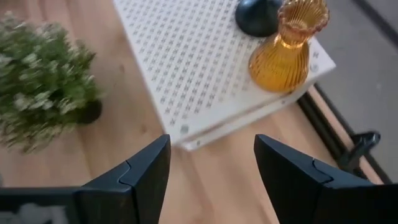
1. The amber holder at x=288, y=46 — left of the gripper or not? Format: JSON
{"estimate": false}
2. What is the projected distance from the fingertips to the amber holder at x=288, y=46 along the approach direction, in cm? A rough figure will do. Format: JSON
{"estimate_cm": 11}
